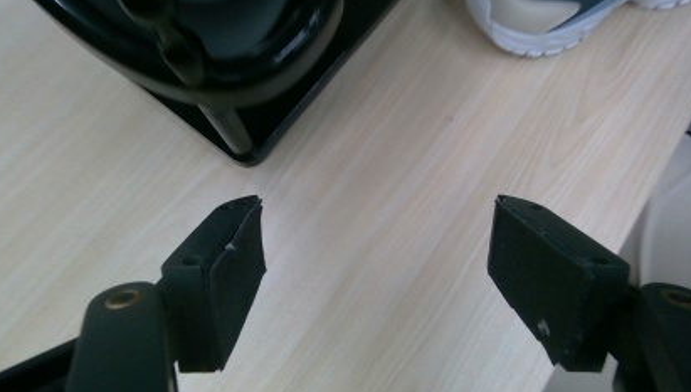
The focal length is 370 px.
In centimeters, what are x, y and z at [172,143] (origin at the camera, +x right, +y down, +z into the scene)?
(-11.9, -3.6, 24.9)

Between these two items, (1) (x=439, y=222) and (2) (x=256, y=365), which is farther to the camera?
(1) (x=439, y=222)

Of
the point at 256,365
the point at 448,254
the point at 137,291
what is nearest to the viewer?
the point at 137,291

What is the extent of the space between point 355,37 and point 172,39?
16.6 centimetres

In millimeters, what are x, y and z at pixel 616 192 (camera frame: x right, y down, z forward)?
(197, -2, 265)

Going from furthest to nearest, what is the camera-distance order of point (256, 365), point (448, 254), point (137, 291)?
point (448, 254), point (256, 365), point (137, 291)

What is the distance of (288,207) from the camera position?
0.814ft

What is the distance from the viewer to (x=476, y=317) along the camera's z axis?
0.24m

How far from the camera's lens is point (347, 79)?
0.27 meters

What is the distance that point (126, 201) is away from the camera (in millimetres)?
241

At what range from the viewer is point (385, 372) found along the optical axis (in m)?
0.23

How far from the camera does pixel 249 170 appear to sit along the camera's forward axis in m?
0.25

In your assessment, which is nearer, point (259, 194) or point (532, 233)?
point (532, 233)

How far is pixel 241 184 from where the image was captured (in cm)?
24.8

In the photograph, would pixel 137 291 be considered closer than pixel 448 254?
Yes

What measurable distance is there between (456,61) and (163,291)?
26.8cm

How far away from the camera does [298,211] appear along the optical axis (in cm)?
24.9

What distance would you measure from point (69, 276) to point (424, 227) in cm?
23.5

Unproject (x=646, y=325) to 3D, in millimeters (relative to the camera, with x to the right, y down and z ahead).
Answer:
(50, 22, 61)

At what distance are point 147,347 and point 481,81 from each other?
280mm

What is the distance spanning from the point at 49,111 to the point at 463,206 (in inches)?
11.58

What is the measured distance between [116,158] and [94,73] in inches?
2.59

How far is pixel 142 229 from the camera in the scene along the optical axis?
238mm
